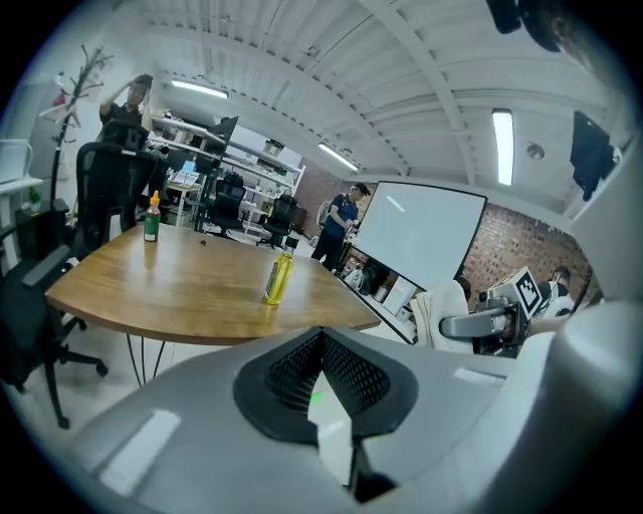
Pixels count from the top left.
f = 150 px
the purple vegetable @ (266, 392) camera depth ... Purple vegetable not found
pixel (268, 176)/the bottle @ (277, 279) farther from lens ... Pixel (268, 176)
